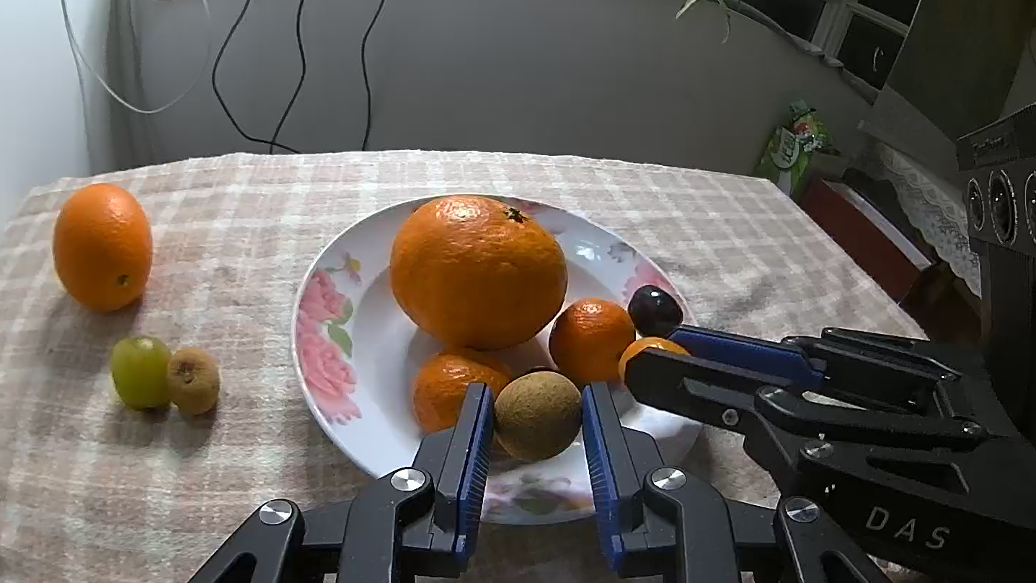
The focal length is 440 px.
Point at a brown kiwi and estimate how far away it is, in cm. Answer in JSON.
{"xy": [539, 415], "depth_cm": 11.4}
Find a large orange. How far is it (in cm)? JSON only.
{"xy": [479, 271], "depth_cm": 15.1}
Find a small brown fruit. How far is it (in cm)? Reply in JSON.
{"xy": [193, 380], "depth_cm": 13.1}
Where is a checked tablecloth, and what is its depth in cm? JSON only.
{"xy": [221, 207], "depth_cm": 23.3}
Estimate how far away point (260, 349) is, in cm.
17.2
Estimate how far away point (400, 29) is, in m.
0.481
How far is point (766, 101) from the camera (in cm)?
76.7
